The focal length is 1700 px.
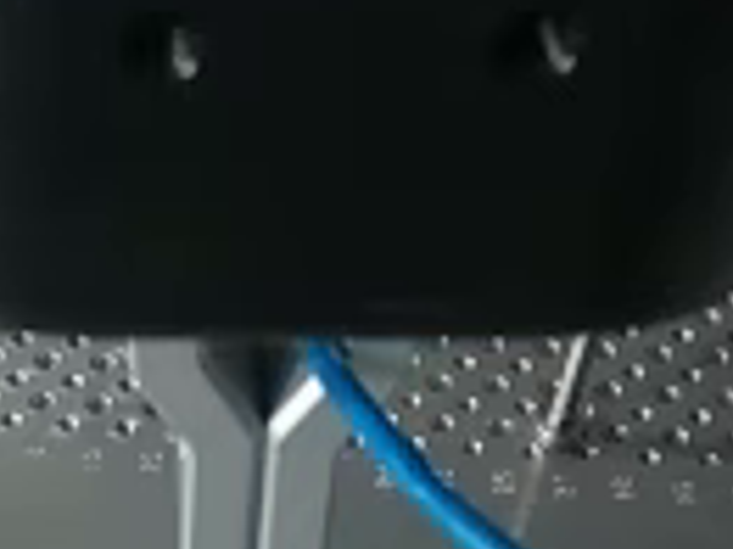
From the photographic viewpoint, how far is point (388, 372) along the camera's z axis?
1.970 feet

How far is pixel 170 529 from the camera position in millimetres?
549

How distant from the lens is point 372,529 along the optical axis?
0.560m

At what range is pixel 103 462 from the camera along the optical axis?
0.567 meters

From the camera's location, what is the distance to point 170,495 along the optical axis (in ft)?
1.836

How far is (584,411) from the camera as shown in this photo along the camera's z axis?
611 millimetres

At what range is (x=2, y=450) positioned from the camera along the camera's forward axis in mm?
564
